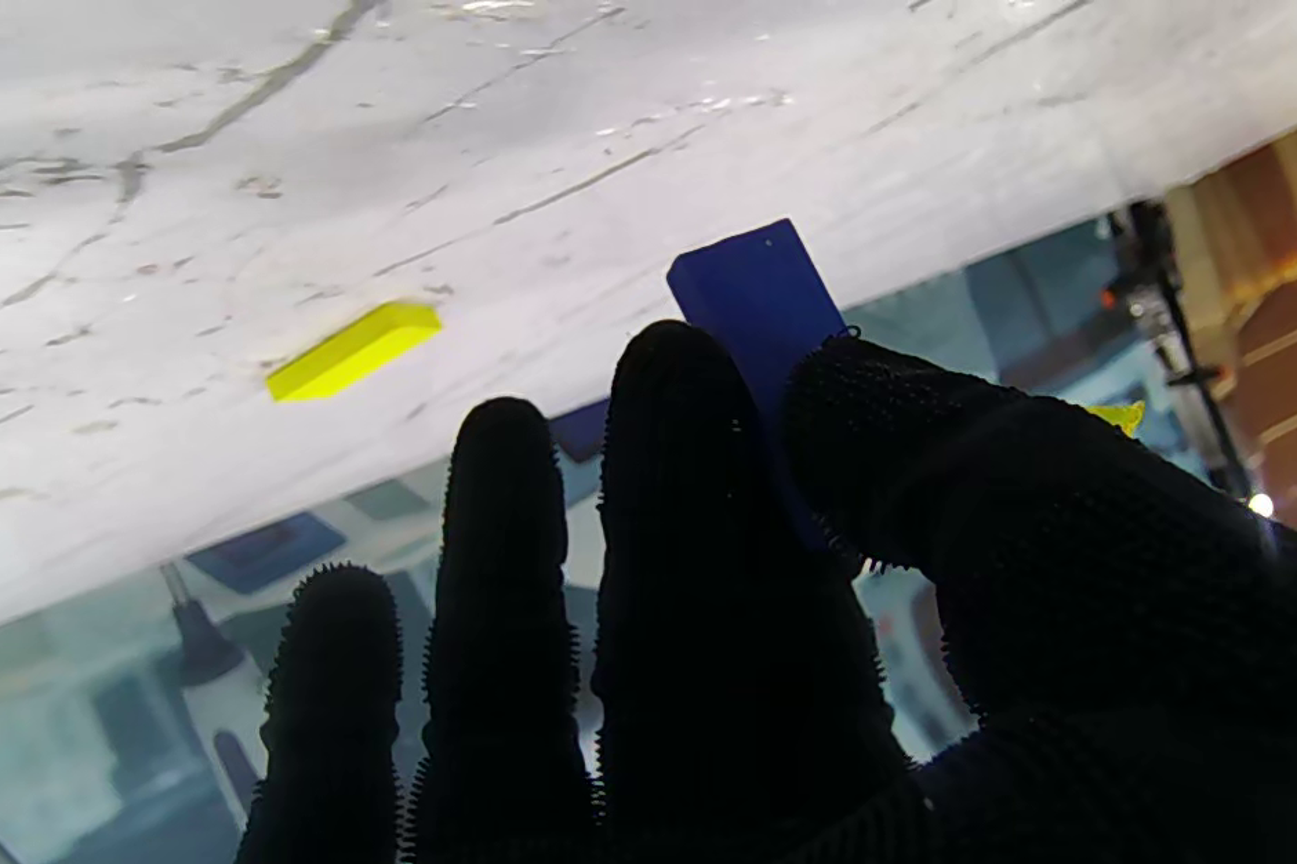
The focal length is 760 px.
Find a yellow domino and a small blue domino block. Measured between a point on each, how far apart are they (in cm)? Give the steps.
Yellow domino: pixel (398, 326), depth ~ 18.2 cm
Small blue domino block: pixel (734, 308), depth ~ 11.0 cm
Difference in the image plane ~ 7.9 cm
Depth difference = 18.2 - 11.0 = 7.2 cm
Straight-line distance = sqrt(difference in the image plane**2 + depth difference**2) = sqrt(7.9**2 + 7.2**2) = 10.7 cm
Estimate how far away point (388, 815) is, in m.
0.12
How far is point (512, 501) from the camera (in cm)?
12.1
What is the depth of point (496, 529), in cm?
12.0
